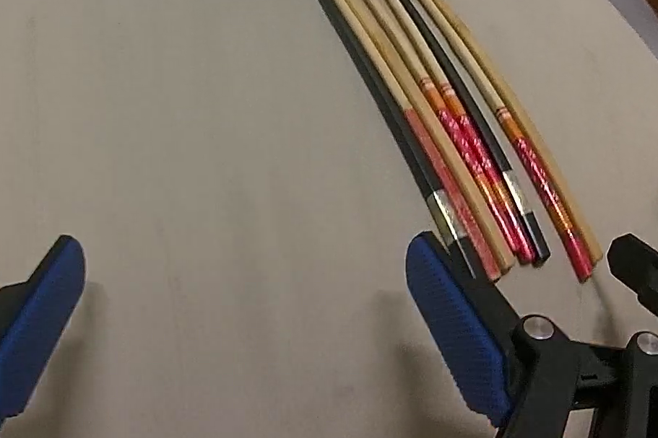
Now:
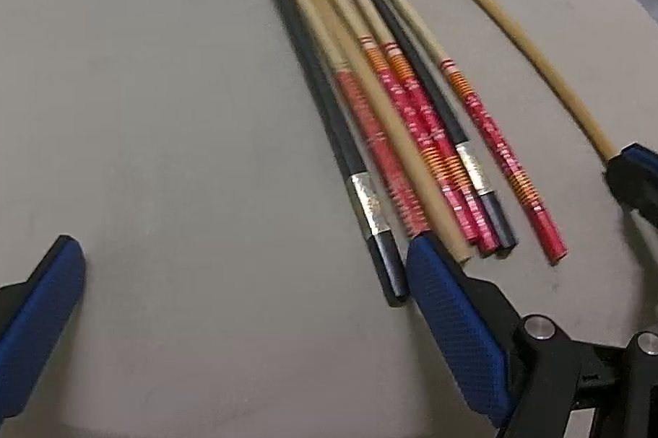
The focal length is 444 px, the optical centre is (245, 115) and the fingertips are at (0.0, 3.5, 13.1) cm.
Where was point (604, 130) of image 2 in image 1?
[623, 170]
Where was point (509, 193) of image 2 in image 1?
[545, 215]
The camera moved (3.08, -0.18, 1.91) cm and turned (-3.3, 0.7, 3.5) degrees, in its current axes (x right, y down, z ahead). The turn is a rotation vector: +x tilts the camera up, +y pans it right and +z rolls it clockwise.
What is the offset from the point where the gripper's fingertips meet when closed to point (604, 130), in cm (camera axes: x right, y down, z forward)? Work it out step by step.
In image 1: (623, 170)
Lens distortion: too large to triangulate
Estimated depth: about 15.3 cm
Right of the camera: about 16.4 cm
Down from the camera: about 0.7 cm
Offset = (right, down, depth) - fingertips = (16.4, 0.7, 15.3) - (0.0, 3.5, 13.1) = (16.4, -2.8, 2.2) cm
If I closed now, would that point be between the fingertips? no
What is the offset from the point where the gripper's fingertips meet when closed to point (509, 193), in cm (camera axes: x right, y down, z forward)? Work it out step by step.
In image 1: (545, 215)
Lens distortion: too large to triangulate
Estimated depth: about 13.4 cm
Right of the camera: about 9.3 cm
Down from the camera: about 2.7 cm
Offset = (right, down, depth) - fingertips = (9.3, 2.7, 13.4) - (0.0, 3.5, 13.1) = (9.3, -0.8, 0.3) cm
If I closed now, would that point be between the fingertips? no
